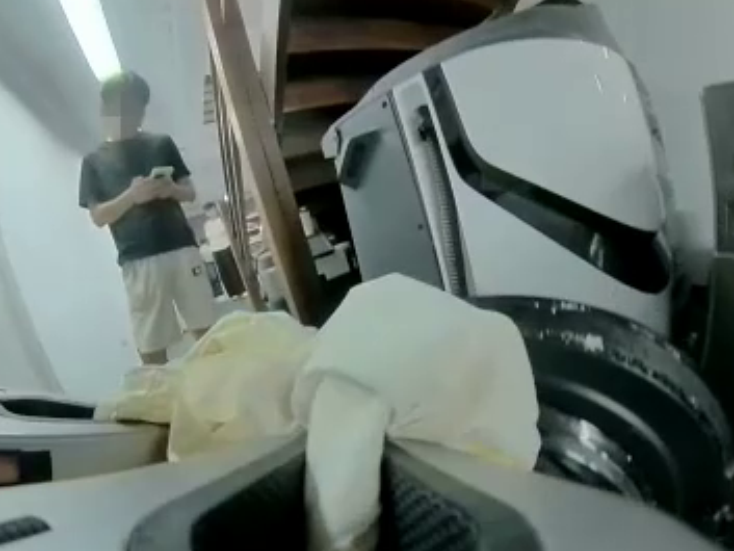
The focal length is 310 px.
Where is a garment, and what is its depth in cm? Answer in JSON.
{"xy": [163, 285], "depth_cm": 122.2}
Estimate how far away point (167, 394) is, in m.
0.139
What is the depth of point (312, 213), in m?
1.914
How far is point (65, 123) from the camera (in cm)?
216.9
